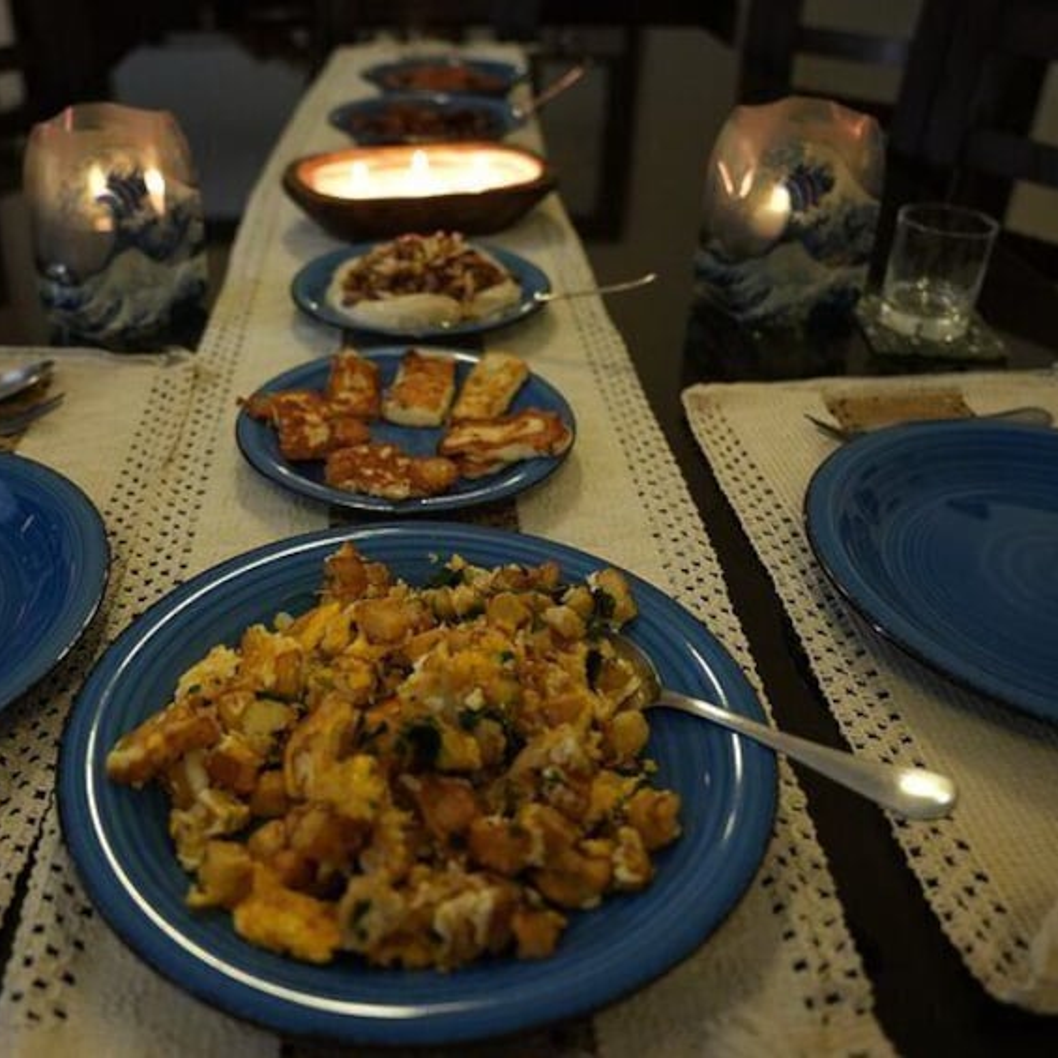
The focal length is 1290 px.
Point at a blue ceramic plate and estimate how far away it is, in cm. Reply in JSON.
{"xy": [347, 984], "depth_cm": 44.1}
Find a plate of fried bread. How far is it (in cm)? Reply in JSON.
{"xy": [407, 427], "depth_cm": 76.1}
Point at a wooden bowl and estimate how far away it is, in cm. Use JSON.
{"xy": [420, 205], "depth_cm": 99.6}
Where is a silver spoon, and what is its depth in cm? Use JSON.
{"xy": [809, 753], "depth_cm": 50.0}
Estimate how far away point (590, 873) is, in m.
0.467
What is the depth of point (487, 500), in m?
0.668
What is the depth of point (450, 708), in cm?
51.0
